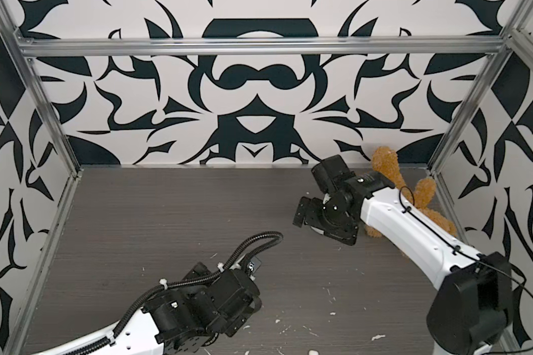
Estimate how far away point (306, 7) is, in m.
0.900
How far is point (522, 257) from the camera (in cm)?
91.1
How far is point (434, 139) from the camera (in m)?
1.220
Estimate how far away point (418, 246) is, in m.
0.552
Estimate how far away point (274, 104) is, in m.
1.116
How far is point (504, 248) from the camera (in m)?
0.971
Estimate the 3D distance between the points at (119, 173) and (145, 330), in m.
0.859
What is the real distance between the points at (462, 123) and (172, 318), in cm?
104.9
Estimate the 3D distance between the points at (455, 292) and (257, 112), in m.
0.788
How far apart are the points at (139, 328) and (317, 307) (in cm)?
55.0
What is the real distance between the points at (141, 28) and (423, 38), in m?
0.704
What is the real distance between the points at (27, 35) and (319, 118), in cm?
81.0
